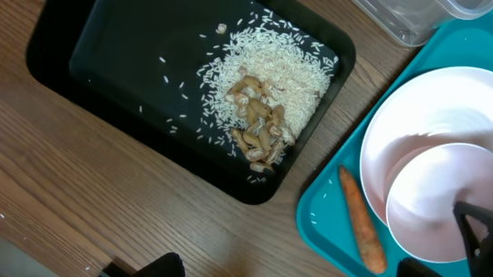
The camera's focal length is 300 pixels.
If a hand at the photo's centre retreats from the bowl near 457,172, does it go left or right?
left
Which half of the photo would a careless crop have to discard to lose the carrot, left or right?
right
